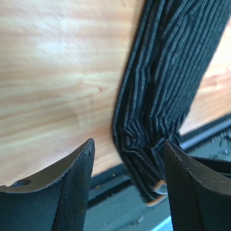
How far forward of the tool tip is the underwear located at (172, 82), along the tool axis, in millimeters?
Approximately 66 millimeters
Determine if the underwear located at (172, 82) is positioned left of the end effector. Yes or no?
No
